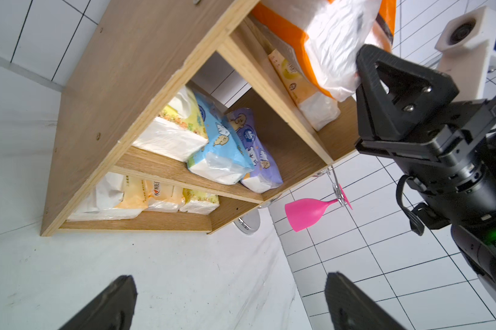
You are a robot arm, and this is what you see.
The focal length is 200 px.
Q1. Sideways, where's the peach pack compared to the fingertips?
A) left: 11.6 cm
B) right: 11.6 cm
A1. B

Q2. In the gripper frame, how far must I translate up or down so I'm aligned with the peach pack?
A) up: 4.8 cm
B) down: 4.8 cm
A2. A

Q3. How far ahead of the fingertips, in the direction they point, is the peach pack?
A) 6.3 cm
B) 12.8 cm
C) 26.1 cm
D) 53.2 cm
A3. C

